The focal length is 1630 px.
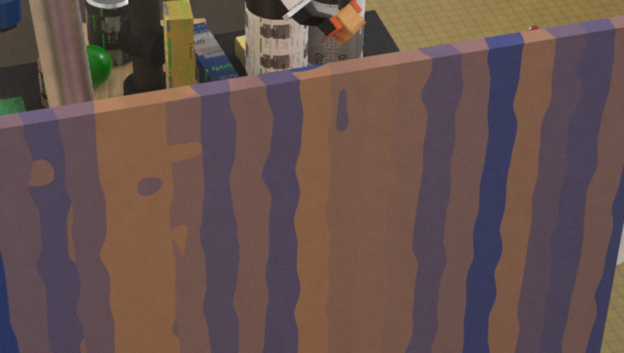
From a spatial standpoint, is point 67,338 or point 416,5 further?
point 416,5

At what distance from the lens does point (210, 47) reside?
237.4 centimetres

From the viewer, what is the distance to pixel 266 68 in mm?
2289

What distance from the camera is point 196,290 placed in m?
1.691

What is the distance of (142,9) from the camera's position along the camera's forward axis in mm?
2218

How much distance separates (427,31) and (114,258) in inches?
86.24

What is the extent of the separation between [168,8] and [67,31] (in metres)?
0.420

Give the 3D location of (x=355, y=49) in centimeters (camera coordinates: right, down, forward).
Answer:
(6.1, -18.1, 233.1)

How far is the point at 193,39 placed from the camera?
216.4 cm

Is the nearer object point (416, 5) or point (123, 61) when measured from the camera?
point (123, 61)

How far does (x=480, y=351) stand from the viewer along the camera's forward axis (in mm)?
1883

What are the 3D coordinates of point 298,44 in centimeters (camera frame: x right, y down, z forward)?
(-1.9, -18.4, 227.6)

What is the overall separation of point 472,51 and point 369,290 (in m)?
0.309

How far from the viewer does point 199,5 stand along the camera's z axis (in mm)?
2737

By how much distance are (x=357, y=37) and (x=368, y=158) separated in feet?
2.285

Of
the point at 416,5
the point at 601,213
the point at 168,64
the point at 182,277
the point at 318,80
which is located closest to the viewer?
the point at 318,80

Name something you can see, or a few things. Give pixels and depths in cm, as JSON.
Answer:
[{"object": "cube", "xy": [348, 23], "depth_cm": 186.8}]

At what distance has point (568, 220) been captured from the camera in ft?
5.883
